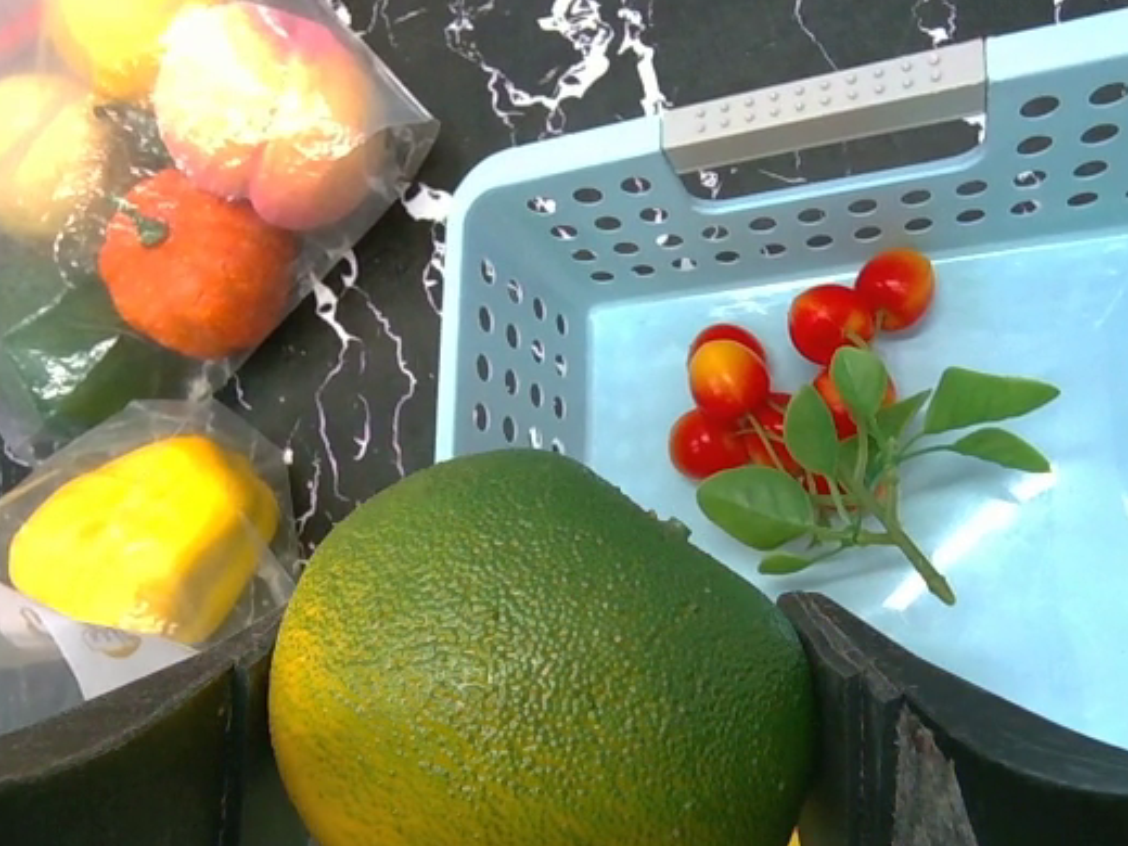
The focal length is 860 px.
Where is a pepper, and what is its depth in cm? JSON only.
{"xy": [148, 545], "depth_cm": 30.0}
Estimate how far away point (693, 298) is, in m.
0.300
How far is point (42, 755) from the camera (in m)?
0.075
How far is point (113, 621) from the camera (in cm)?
29.6
